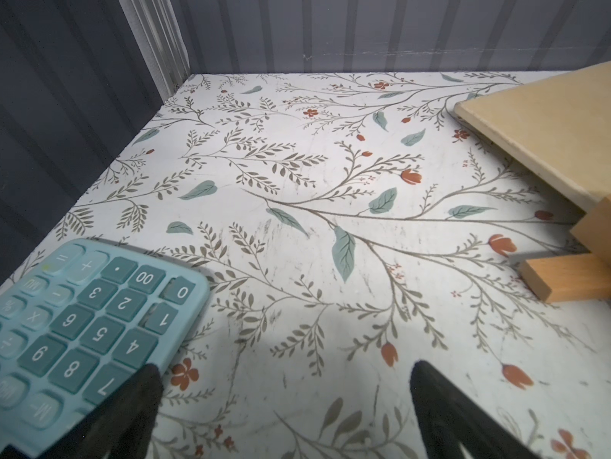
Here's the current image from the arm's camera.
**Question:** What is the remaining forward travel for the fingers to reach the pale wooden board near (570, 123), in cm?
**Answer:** 13.5 centimeters

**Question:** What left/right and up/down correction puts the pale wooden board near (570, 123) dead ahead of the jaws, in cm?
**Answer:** 20.7 centimeters right, then 6.8 centimeters up

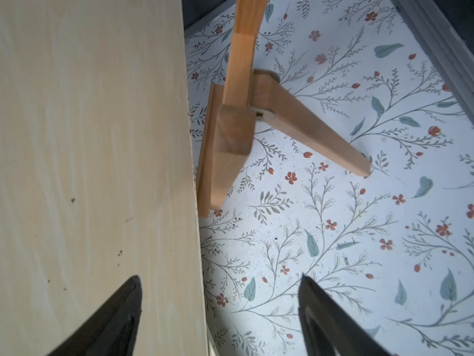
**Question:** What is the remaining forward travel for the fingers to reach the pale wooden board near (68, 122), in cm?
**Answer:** 7.3 centimeters

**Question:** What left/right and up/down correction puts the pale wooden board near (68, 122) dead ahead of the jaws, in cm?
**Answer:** 10.6 centimeters left, then 5.7 centimeters up

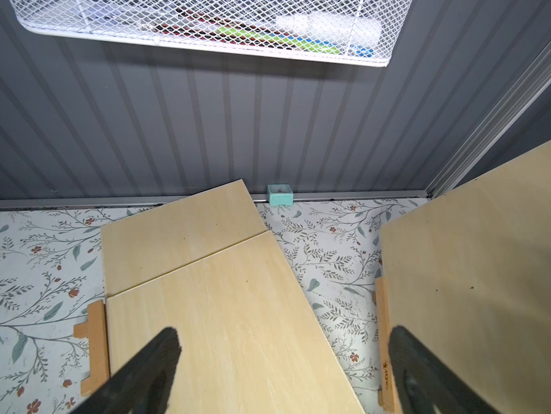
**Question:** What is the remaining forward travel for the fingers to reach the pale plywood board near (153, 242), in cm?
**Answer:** 30.1 centimeters

